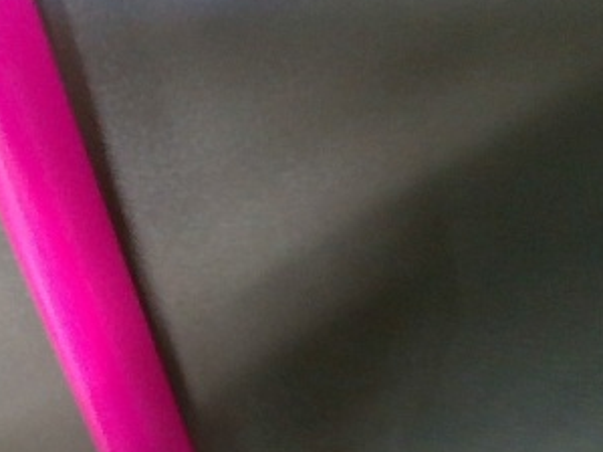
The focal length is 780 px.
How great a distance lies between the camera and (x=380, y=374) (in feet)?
0.426

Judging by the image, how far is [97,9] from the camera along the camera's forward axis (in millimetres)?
110

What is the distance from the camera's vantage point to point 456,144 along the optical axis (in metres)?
0.119

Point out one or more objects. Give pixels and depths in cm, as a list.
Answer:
- pink marker (87,311): 11.3 cm

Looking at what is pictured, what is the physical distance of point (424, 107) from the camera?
0.117 meters

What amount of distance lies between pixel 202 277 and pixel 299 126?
0.027 meters

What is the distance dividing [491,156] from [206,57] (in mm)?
44

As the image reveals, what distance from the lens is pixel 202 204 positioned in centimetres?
11.9

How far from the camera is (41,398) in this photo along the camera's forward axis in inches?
4.97

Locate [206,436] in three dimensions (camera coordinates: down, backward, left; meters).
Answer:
(0.036, -0.131, 0.016)

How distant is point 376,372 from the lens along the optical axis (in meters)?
0.130

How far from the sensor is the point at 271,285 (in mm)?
123

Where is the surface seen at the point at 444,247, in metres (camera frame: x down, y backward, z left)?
(0.004, -0.124, -0.022)

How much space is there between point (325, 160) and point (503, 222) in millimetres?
29
